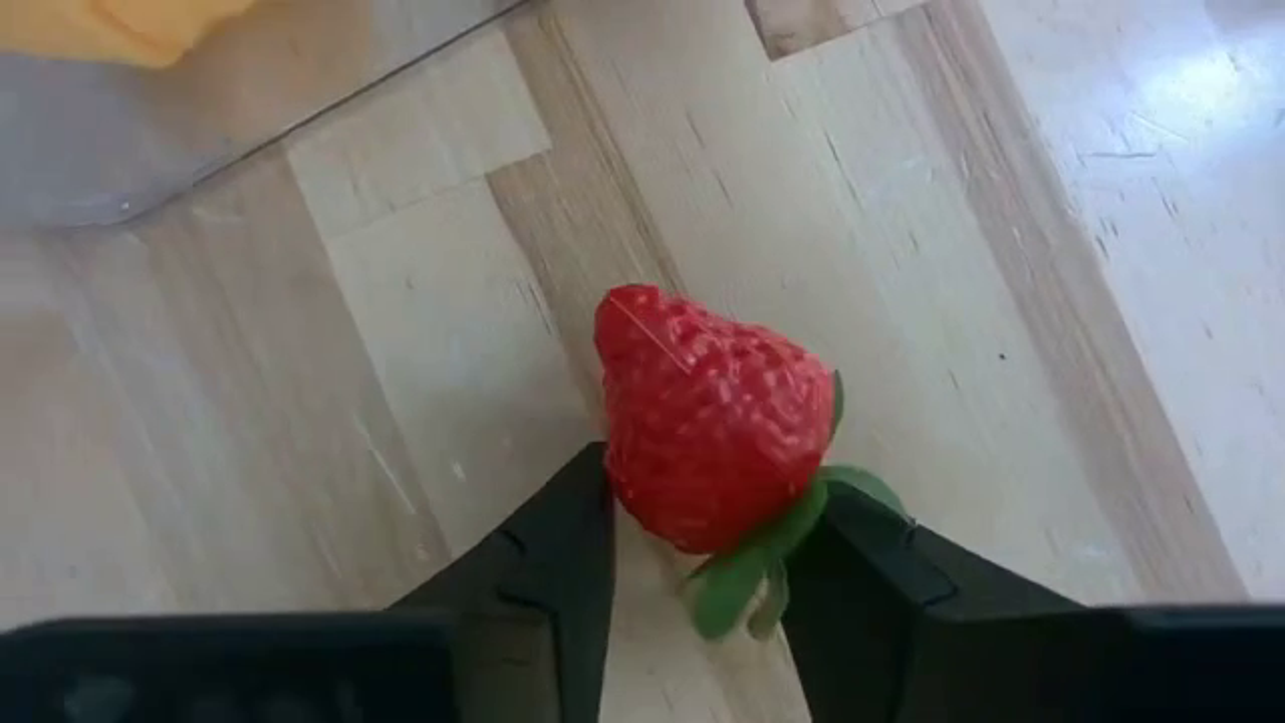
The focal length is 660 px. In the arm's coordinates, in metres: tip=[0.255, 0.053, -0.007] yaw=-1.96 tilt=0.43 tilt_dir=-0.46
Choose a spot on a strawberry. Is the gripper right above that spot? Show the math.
Strawberry: at (713, 420)
Spot straight below the gripper: (703, 472)
Gap right in the image ≈ -0.002 m
Gap up in the image ≈ 0.009 m
Image right, in the arm's axes = (cos(yaw), sin(yaw)) = (cos(-1.96), sin(-1.96)) = (-0.379, -0.925)
Image up, in the arm's axes = (-sin(yaw), cos(yaw)) = (0.925, -0.379)
Move = gap right × image right + gap up × image up = -0.002 × (-0.379, -0.925) + 0.009 × (0.925, -0.379) = (0.009, -0.002) m
Target = tip + move = (0.255, 0.053) + (0.009, -0.002) = (0.264, 0.051) m
Distance to move = √(0.009² + (-0.002)²) = 0.009 m
Lined up (within 0.02 m)? 0.009 < 0.02, so yes
